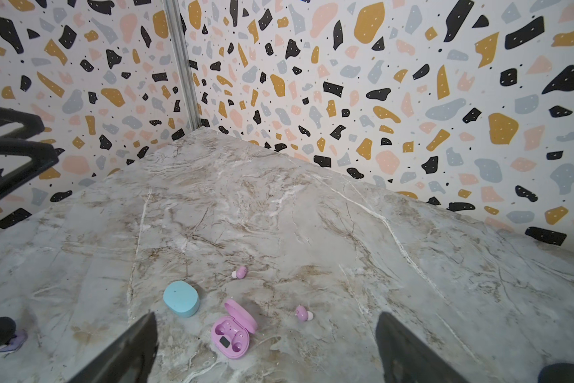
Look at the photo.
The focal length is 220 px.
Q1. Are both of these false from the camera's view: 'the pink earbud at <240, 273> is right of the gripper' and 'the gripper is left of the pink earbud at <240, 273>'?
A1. Yes.

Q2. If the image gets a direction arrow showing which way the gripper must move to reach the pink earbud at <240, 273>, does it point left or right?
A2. Left.

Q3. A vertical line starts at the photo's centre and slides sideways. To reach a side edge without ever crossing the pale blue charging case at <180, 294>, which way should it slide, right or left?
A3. Right.

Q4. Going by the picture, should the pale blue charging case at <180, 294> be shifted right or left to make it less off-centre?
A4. Right.

